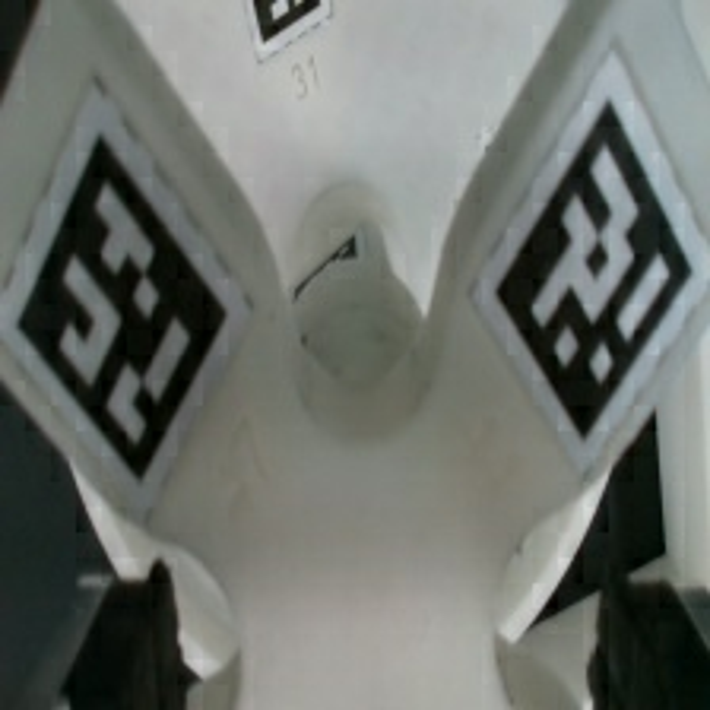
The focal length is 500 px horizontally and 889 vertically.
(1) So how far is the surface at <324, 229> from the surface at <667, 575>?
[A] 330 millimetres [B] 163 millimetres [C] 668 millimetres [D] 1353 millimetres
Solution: [B] 163 millimetres
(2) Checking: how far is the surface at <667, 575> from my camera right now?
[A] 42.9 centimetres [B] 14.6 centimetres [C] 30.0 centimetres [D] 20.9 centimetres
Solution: [D] 20.9 centimetres
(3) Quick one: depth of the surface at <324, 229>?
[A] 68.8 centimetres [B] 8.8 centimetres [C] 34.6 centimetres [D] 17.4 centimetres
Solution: [D] 17.4 centimetres
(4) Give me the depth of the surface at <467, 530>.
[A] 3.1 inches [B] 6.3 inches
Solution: [A] 3.1 inches
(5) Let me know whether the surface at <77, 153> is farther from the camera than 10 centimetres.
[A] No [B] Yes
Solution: [A] No
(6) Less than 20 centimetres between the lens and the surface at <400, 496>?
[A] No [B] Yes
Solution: [B] Yes
